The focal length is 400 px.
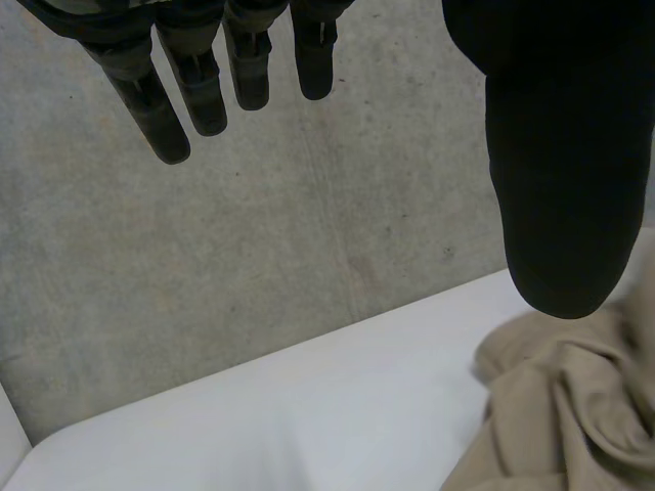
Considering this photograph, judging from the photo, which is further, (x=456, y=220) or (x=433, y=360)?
(x=456, y=220)

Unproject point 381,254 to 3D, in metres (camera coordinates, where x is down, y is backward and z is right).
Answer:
(0.010, -0.750, 0.098)

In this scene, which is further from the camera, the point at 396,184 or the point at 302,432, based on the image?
the point at 396,184

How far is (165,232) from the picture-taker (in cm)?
64.3

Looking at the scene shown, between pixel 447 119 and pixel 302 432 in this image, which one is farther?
pixel 447 119

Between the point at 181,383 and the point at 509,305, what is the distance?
23.17 inches

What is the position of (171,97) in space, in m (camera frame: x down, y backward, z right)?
(-0.233, -0.613, -0.241)

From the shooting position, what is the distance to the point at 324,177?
70.1 cm

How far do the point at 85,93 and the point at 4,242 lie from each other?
0.249 meters

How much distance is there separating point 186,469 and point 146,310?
0.258 meters

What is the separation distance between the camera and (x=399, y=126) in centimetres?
72.2

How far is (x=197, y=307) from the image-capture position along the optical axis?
67.5cm

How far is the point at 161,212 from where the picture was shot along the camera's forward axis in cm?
63.7

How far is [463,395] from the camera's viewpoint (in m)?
0.543

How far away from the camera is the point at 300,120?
2.211 ft

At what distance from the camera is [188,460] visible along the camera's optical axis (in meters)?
0.525

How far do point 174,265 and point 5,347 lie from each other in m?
0.274

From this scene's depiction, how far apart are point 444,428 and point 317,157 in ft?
1.503

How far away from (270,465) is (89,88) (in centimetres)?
58.3

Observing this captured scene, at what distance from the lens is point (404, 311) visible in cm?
76.0

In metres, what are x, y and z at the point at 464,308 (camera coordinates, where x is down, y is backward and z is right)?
(0.109, -0.732, 0.248)
